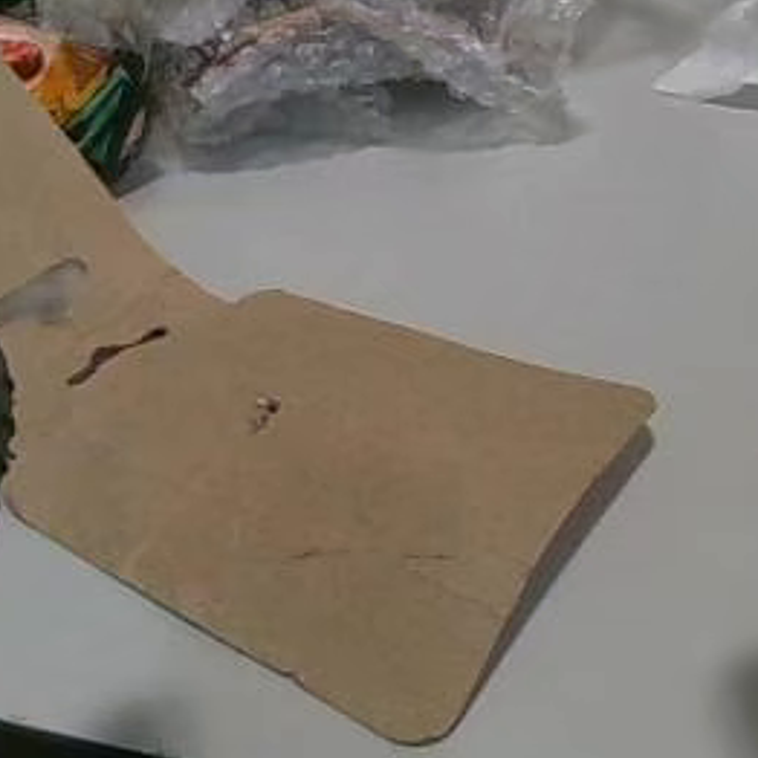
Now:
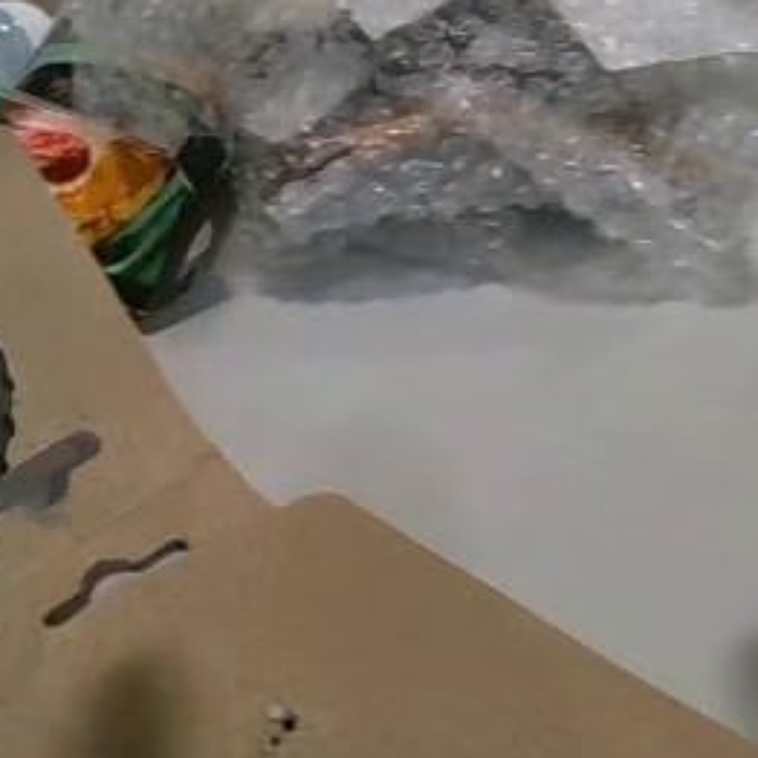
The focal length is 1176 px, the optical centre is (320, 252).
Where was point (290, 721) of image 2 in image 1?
[273, 406]
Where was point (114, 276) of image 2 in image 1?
[77, 148]
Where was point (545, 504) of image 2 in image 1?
[433, 273]
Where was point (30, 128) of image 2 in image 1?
out of view
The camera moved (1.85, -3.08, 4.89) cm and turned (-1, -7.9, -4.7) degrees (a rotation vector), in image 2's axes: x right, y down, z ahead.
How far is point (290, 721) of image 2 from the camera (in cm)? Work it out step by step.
Same point in image 1: (273, 406)
Lens distortion: small
With the camera's turn undone = (273, 406) rotated by (1, 7.9, 4.7) degrees = (424, 388)
Disparity in y = 388 − 721 = -333 px
Pixels from centre = 388 − 252 = 136 px
Depth = (focal length × move down − pixels from centre × move ahead) ÷ disparity = (1176 × (-3.08) − 136 × 4.89) ÷ (-333) = (-3622.08 − 665.04) ÷ (-333) = -4287.12 ÷ (-333) = 12.9 cm
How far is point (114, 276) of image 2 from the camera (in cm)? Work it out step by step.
Same point in image 1: (77, 148)
Lens distortion: small
With the camera's turn undone = (77, 148) rotated by (1, 7.9, 4.7) degrees = (252, 117)
Disparity in y = 117 − 276 = -159 px
Pixels from centre = 117 − 252 = -135 px
Depth = (focal length × move down − pixels from centre × move ahead) ÷ disparity = (1176 × (-3.08) − (-135) × 4.89) ÷ (-159) = (-3622.08 − (-660.15)) ÷ (-159) = -2961.93 ÷ (-159) = 18.6 cm
